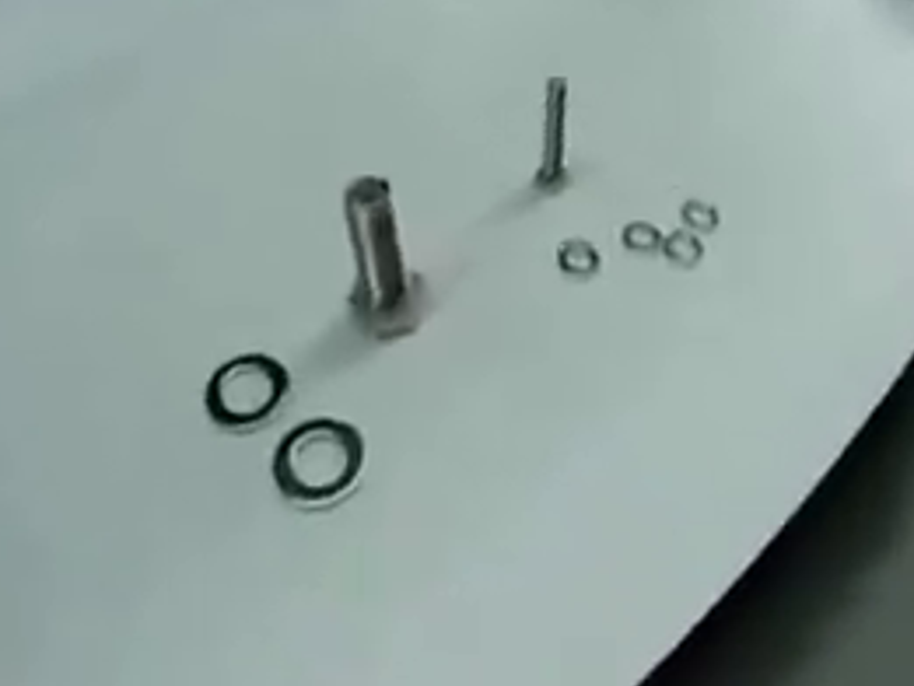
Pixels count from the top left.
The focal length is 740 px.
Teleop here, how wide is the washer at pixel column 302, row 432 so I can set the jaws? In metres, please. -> 0.034 metres
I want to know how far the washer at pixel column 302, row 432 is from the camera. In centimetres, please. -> 28.3 centimetres
